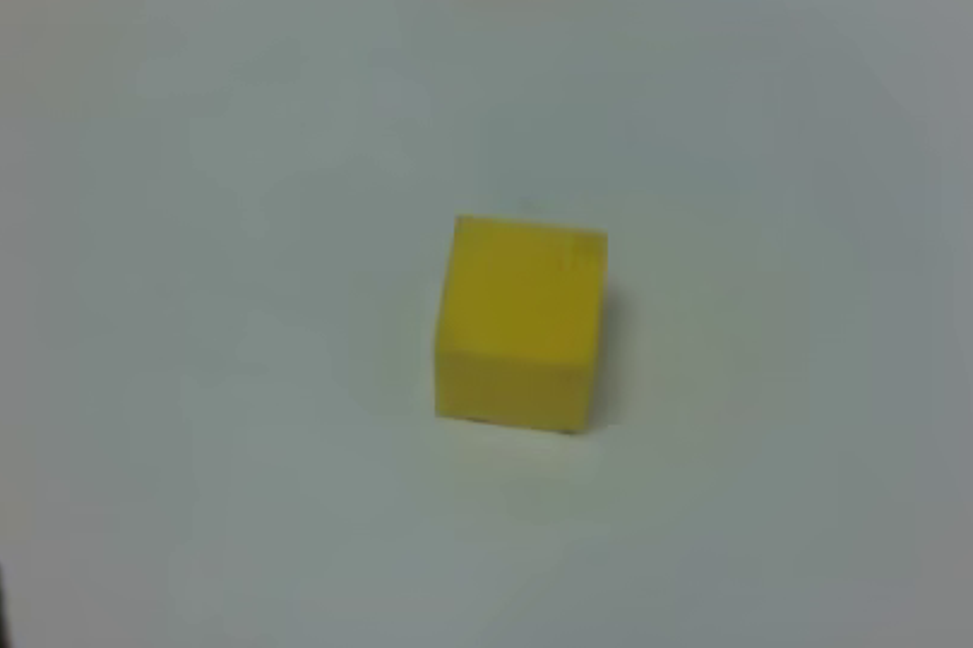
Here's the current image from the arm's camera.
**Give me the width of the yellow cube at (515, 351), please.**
0.04 metres

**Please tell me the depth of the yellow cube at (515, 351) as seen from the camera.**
0.36 metres

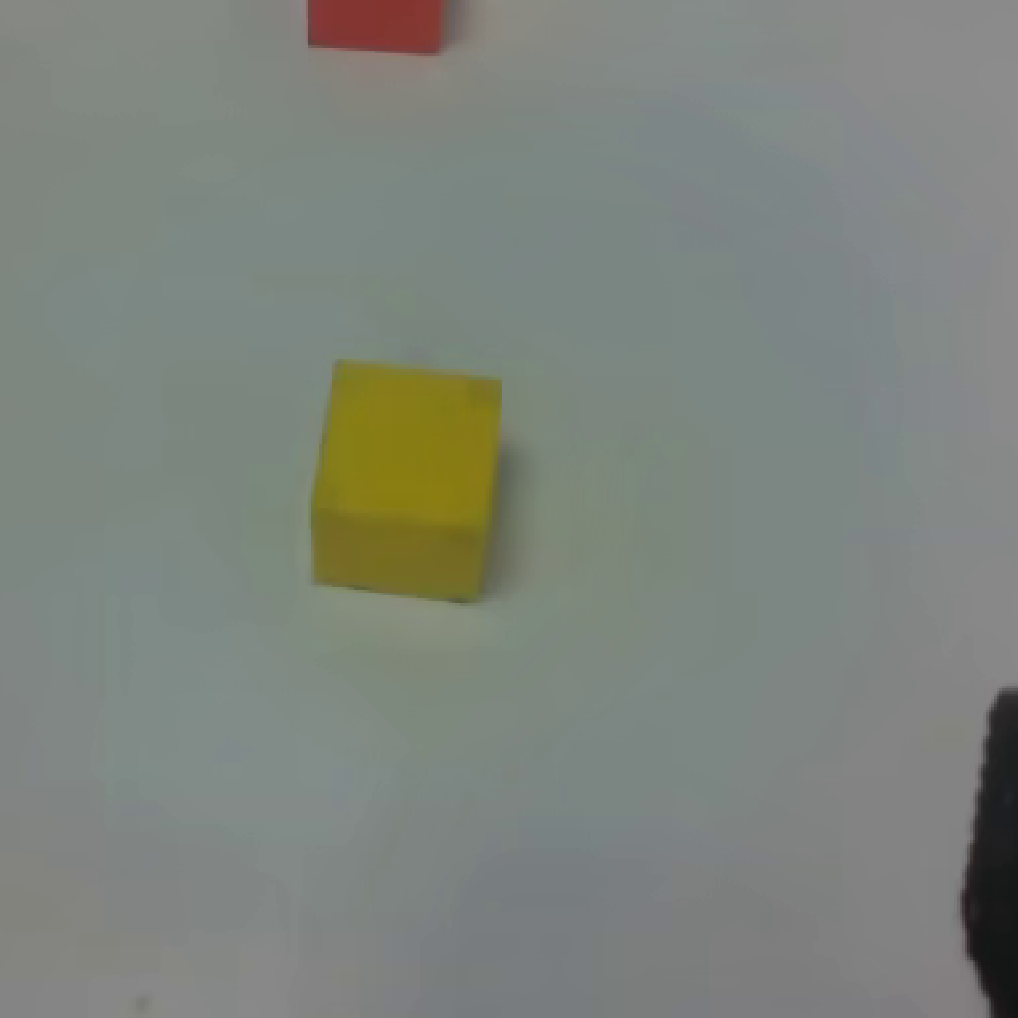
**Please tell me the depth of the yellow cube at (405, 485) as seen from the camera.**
0.36 metres

